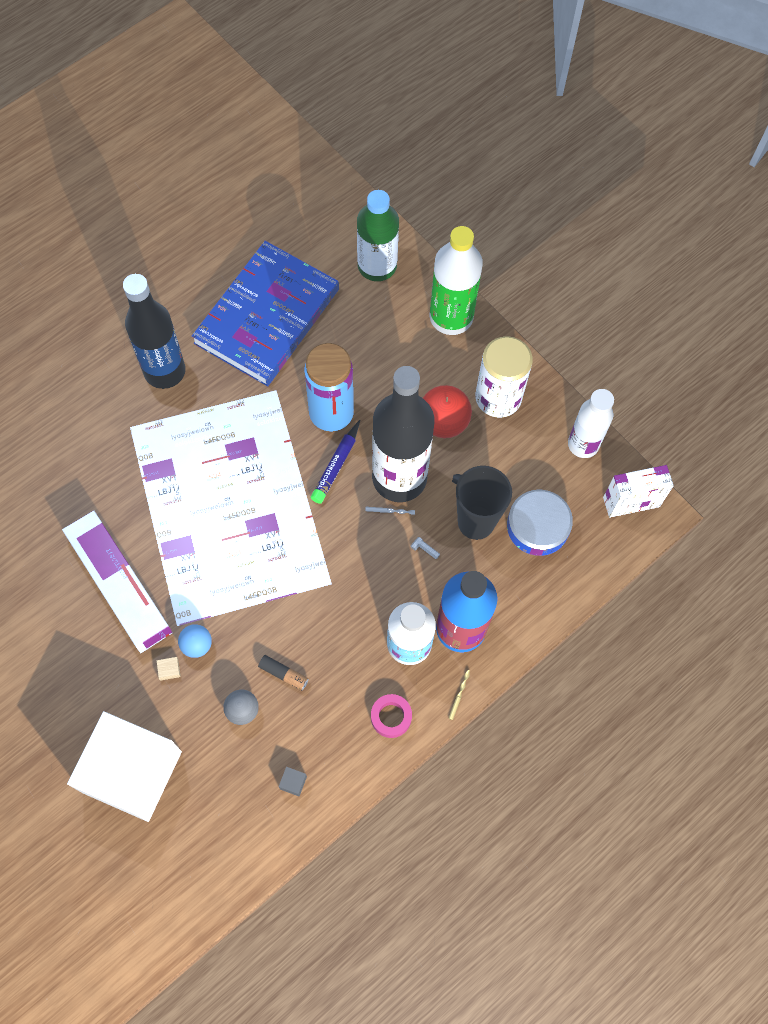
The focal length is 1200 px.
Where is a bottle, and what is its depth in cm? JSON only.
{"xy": [455, 283], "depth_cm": 159.6}
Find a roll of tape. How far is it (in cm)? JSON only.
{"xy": [395, 702], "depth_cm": 152.1}
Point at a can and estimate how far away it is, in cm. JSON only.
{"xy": [539, 522], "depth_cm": 159.2}
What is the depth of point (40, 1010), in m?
1.408
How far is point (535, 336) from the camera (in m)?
2.557
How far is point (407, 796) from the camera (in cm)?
221.8
